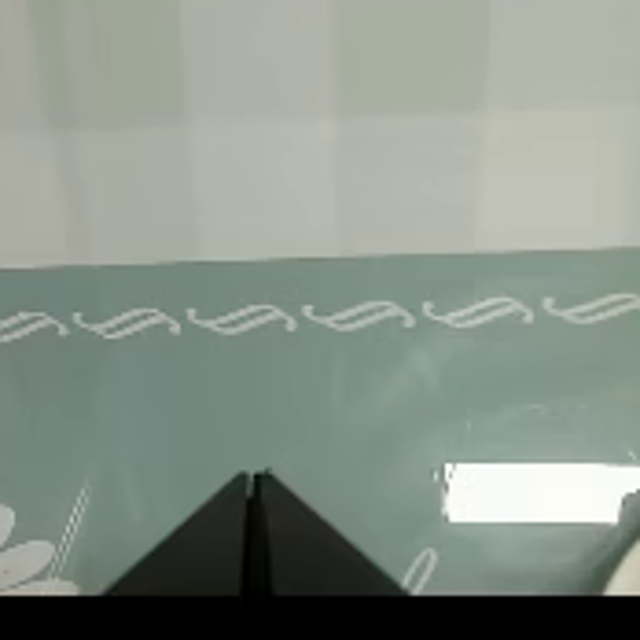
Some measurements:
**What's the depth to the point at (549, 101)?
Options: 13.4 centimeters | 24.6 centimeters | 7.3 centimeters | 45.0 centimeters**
24.6 centimeters

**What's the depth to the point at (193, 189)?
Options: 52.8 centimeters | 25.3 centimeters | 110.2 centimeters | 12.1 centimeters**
25.3 centimeters

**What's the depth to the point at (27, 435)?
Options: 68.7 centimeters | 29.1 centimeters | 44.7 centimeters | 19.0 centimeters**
29.1 centimeters

